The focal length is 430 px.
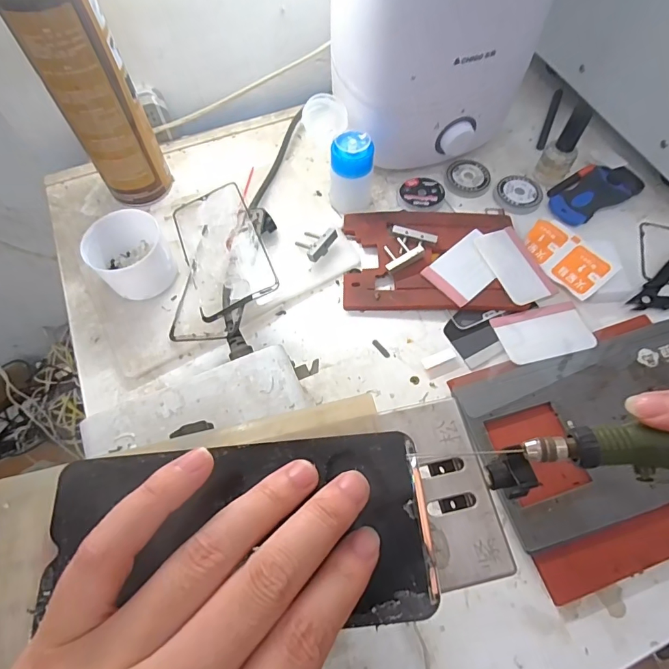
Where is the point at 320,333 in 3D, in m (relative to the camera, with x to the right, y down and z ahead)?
(-0.013, -0.001, 0.386)

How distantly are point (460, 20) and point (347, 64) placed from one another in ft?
0.343

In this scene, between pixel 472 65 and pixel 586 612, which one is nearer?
pixel 586 612

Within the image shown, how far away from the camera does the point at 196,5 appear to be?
0.422 metres

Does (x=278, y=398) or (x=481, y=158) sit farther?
(x=481, y=158)

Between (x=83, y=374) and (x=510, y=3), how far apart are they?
1.504ft

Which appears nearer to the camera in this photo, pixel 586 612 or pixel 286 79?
pixel 586 612

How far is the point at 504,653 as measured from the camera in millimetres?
280

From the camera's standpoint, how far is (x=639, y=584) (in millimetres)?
298

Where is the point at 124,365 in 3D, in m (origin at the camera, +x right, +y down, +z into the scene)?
(-0.178, 0.026, 0.362)

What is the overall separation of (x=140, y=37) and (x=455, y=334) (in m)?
0.423

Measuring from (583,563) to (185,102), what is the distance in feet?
1.859

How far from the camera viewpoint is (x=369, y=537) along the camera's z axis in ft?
0.547

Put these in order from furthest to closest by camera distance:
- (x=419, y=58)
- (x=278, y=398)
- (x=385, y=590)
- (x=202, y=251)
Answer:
(x=202, y=251)
(x=419, y=58)
(x=278, y=398)
(x=385, y=590)

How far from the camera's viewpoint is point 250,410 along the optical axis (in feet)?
0.877

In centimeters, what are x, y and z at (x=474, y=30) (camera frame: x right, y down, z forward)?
(11.0, -24.0, 33.8)

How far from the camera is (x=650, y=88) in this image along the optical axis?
417 millimetres

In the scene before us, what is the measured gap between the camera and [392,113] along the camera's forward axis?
384mm

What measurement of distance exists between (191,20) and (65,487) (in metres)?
0.455

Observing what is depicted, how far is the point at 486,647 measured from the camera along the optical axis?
11.09 inches

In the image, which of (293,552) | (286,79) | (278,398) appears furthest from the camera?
(286,79)

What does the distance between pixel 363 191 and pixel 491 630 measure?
0.383 metres

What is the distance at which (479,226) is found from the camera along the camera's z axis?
42.1cm
